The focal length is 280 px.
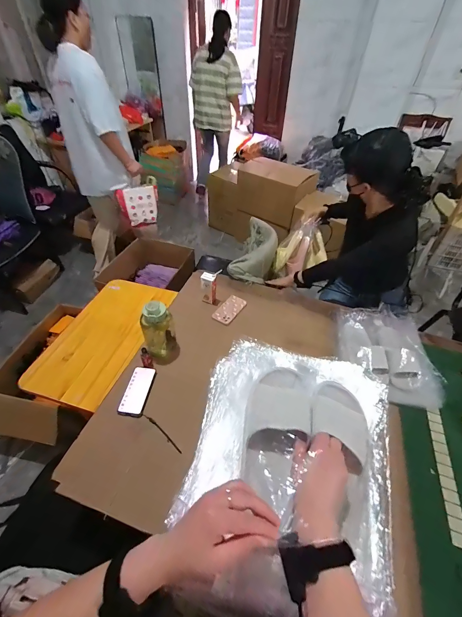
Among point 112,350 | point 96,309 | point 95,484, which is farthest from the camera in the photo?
point 96,309

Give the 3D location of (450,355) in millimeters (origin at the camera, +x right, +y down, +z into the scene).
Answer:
(837, 178, 1055)

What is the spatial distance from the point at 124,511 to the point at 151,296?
2.664 feet

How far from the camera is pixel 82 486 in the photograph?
2.285ft

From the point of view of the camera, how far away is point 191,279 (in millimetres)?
1284

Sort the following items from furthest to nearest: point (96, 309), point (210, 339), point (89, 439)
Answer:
point (210, 339)
point (96, 309)
point (89, 439)

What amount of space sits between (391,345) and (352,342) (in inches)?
6.32

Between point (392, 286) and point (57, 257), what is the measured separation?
2.463 m

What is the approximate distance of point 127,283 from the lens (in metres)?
1.262

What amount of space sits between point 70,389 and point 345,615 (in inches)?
35.36

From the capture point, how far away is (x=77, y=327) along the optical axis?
1.067 meters

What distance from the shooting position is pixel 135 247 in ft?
5.810

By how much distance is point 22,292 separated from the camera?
1849 mm

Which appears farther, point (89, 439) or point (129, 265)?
point (129, 265)

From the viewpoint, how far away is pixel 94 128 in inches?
60.83

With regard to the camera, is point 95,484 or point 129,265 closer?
point 95,484

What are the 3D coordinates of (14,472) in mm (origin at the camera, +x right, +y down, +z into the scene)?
(-1047, 793, 1323)

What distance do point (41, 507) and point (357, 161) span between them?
5.227ft

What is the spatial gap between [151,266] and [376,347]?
4.673 feet

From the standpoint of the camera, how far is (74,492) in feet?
2.249

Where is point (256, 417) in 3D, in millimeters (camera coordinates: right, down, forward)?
(48, 203, 516)

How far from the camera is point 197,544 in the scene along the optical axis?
12.24 inches

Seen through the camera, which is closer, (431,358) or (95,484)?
(95,484)
